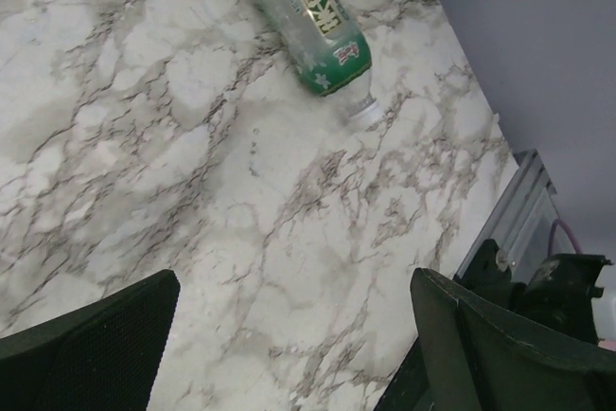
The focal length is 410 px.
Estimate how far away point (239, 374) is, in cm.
31.6
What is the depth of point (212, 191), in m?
0.320
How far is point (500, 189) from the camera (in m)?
0.592
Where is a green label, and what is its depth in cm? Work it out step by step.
Location: (327, 74)
Opposite edges: (301, 78), (370, 54)
Span in pixels = sqrt((370 - 301)^2 + (78 - 54)^2) = 73 px
Actual span ≈ 6.3 cm
Distance from the camera = focal length * actual span / span in pixels = 410 * 6.3 / 73 = 35.4 cm
